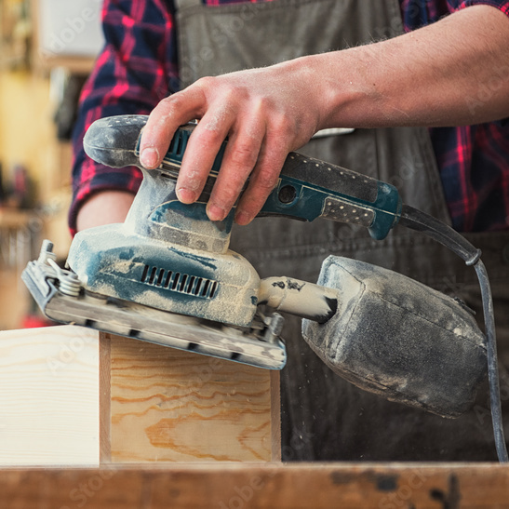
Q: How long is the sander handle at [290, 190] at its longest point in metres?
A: 0.28
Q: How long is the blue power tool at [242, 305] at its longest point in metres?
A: 0.39
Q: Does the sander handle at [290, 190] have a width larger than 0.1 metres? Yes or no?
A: No.
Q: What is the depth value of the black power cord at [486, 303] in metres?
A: 1.29
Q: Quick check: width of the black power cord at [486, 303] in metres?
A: 0.01
